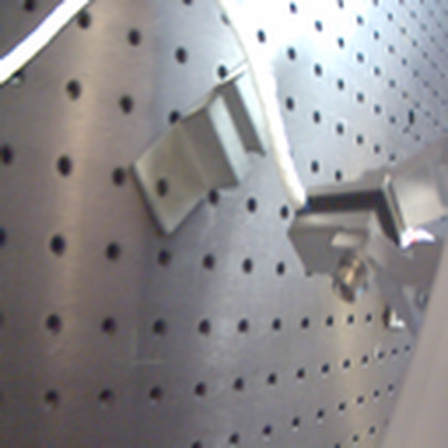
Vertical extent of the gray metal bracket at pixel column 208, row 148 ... 3 cm
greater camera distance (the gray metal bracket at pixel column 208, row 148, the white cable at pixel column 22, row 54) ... the gray metal bracket
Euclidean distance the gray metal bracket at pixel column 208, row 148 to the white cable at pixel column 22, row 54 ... 8 cm
